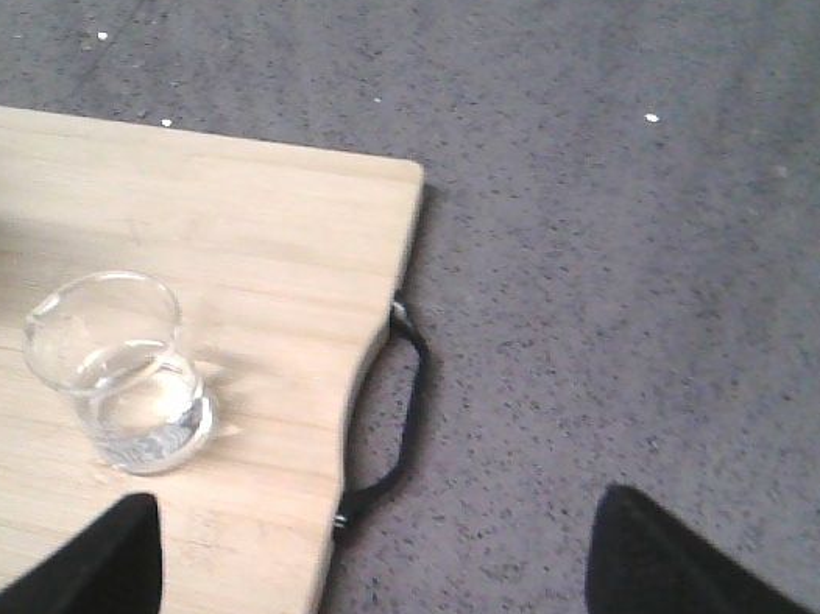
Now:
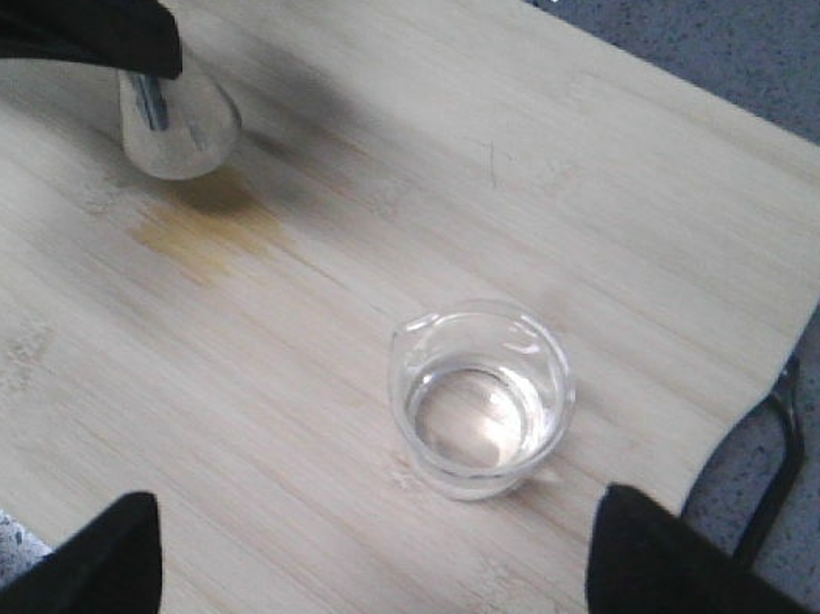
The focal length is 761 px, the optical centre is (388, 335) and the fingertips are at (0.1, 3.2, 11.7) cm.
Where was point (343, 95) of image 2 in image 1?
out of view
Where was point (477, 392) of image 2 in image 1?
[150, 384]
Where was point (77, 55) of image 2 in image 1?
out of view
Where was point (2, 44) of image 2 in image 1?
out of view
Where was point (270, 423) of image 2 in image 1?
out of view
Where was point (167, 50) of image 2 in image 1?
out of view
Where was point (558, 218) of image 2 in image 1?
[197, 252]
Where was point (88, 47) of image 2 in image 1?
out of view
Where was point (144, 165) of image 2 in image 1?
out of view
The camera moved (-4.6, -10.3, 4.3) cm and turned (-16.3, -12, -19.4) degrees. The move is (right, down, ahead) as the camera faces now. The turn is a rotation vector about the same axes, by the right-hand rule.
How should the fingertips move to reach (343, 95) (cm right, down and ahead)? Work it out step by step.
In image 1: out of view, so can't triangulate
Depth by eye: about 30.5 cm
Right of the camera = (x - centre x) * depth / focal length = (343 - 388) * 30.5 / 761 = -1.8 cm
Down from the camera = (y - centre y) * depth / focal length = (95 - 335) * 30.5 / 761 = -9.6 cm
Offset = (right, down, depth) - fingertips = (-1.8, -9.6, 30.5) - (0.1, 3.2, 11.7) = (-1.9, -12.8, 18.8) cm
Between the fingers? no
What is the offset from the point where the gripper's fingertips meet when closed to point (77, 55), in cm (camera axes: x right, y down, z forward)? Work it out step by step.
In image 1: out of view, so can't triangulate
Depth by eye: about 20.0 cm
Right of the camera = (x - centre x) * depth / focal length = (77 - 388) * 20.0 / 761 = -8.2 cm
Down from the camera = (y - centre y) * depth / focal length = (55 - 335) * 20.0 / 761 = -7.4 cm
Offset = (right, down, depth) - fingertips = (-8.2, -7.4, 20.0) - (0.1, 3.2, 11.7) = (-8.3, -10.6, 8.3) cm
Between the fingers? no
